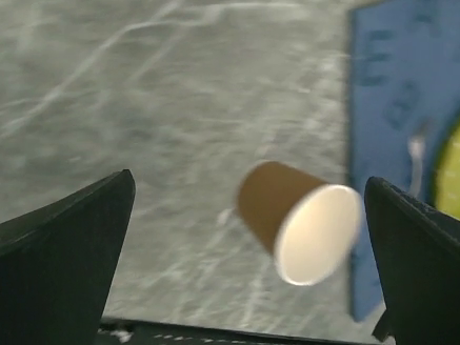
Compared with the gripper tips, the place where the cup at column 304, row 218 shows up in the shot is lower.
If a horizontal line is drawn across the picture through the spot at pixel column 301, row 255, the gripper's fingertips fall above it.
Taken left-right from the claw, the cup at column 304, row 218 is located 3.8 centimeters to the right.
